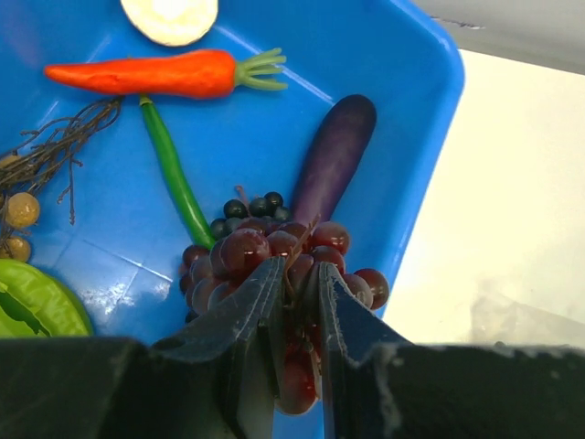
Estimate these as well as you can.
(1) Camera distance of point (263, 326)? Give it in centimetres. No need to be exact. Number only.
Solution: 9
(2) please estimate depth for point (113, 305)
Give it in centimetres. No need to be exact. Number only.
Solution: 32
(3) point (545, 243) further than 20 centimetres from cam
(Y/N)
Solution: Y
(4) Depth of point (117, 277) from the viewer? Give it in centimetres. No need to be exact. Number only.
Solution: 32
